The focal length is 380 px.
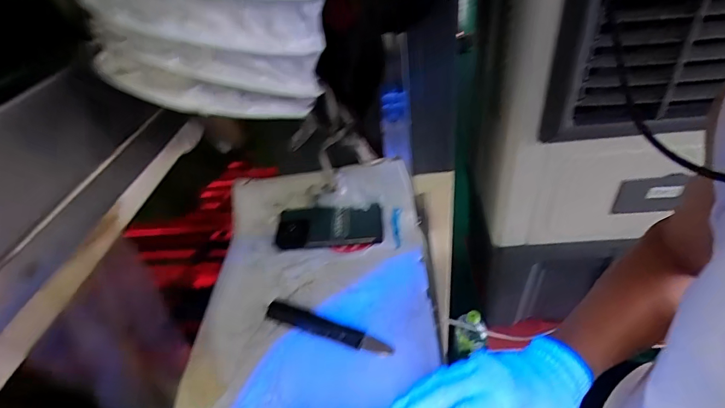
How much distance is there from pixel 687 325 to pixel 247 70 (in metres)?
0.394

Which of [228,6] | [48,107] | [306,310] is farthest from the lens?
[306,310]

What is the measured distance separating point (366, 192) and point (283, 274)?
0.173m

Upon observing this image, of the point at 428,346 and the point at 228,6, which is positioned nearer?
the point at 228,6

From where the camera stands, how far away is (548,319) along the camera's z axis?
41.41 inches

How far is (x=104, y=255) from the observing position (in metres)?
0.338

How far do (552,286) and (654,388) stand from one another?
695mm

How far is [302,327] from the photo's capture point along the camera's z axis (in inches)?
18.45

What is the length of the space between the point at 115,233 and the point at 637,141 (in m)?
0.813

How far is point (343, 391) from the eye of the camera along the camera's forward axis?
0.412 meters

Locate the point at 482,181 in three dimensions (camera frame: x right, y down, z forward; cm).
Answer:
(31.9, -6.0, 100.6)

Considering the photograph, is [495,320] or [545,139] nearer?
[545,139]

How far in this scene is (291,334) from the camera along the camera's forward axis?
0.463 meters

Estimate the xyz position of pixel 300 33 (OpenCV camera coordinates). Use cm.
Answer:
(-5.4, -15.0, 33.1)

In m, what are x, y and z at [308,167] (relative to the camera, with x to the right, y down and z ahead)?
(-0.093, -0.064, 0.655)

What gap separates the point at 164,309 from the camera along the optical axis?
0.409 m

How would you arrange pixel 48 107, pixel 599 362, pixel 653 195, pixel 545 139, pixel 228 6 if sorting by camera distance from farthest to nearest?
1. pixel 653 195
2. pixel 545 139
3. pixel 599 362
4. pixel 48 107
5. pixel 228 6

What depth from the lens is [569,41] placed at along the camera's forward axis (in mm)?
564

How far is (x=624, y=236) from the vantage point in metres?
0.820

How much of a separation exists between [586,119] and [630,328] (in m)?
0.374

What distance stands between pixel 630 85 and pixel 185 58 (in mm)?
640

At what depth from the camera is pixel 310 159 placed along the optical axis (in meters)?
0.633

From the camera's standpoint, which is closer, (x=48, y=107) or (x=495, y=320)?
(x=48, y=107)
